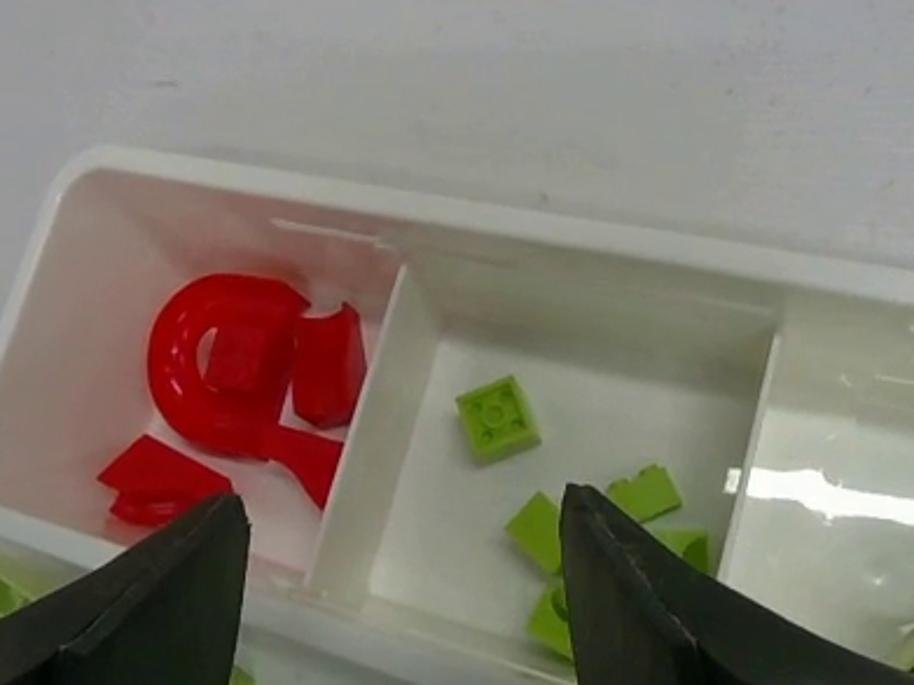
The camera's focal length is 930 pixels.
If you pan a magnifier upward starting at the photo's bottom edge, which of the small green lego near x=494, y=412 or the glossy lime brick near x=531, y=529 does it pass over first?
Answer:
the glossy lime brick
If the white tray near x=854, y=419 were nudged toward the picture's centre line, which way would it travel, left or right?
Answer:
left
